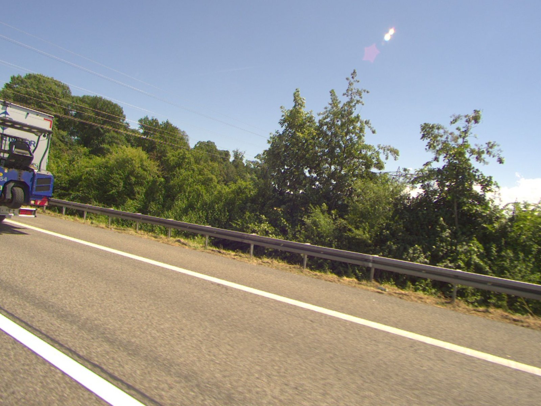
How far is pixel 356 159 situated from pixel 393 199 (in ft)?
6.90

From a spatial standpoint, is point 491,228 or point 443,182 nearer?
point 491,228

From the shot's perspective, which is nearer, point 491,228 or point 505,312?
point 505,312

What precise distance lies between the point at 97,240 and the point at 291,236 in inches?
277

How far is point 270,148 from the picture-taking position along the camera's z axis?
1451 centimetres

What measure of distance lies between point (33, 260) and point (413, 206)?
10.7 meters

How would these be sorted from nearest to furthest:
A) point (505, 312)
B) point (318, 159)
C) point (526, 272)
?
point (505, 312), point (526, 272), point (318, 159)

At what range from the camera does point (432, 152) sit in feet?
35.5

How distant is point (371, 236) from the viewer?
11.4 metres

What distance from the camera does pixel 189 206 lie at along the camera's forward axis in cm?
1686

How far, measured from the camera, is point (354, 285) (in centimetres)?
844

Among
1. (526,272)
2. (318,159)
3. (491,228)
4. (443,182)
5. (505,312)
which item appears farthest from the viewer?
(318,159)

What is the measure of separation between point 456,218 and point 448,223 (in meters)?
0.33

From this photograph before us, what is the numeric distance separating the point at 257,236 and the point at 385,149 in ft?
20.1

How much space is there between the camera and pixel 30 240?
29.2 ft

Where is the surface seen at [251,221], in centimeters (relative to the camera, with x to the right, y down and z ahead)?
(-75, 71, 1347)

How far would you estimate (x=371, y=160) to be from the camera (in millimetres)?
13461

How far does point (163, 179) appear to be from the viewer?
67.6 feet

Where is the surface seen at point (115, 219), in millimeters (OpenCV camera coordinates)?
(-8167, 810, 17578)

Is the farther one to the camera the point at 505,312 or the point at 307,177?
the point at 307,177

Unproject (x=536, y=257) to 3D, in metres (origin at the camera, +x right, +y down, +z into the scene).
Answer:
(7.45, 1.48, 9.27)

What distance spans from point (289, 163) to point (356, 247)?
5155 mm

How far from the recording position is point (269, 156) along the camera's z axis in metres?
14.2
